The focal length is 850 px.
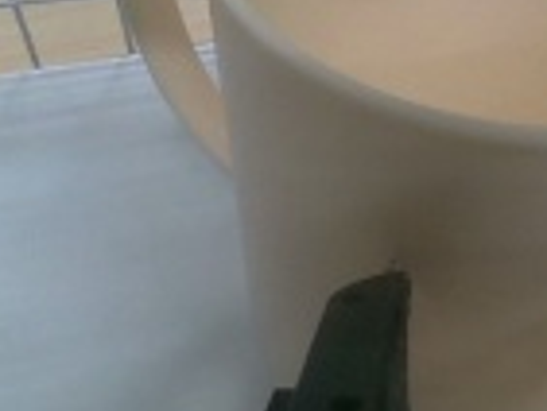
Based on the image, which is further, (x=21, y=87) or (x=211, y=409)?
(x=21, y=87)

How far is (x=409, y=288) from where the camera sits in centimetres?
9.9

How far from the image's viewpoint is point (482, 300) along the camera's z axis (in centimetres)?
10.2

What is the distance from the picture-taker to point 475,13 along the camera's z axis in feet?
0.578

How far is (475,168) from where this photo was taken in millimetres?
85

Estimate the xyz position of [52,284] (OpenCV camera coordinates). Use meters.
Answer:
(-0.047, 0.018, 0.193)

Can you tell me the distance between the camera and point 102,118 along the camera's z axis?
22.8 cm

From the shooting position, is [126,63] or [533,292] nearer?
[533,292]

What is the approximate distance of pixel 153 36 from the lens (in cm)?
17.8

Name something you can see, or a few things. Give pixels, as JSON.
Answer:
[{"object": "cream mug", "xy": [514, 118]}]

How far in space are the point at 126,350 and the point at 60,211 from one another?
0.044 metres

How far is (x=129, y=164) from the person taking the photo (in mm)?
217

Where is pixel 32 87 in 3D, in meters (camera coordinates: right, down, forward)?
(-0.061, -0.030, 0.238)

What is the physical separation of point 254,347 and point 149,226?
0.137ft

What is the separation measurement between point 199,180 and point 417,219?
0.123 metres

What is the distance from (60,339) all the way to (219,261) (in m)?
0.037

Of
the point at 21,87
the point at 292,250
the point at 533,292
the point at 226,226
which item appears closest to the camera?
the point at 533,292

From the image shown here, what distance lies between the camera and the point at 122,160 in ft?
0.714
